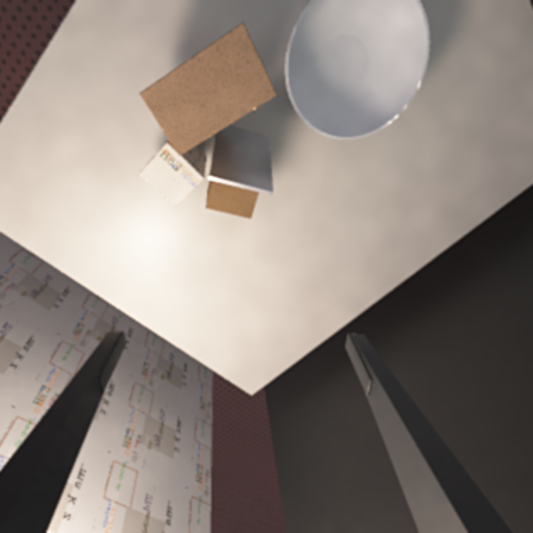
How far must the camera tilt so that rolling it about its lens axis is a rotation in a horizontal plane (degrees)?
29°
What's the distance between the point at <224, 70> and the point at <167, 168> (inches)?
5 inches
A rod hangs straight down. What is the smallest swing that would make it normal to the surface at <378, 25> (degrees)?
36°
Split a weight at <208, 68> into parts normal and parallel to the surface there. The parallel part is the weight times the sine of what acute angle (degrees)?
0°
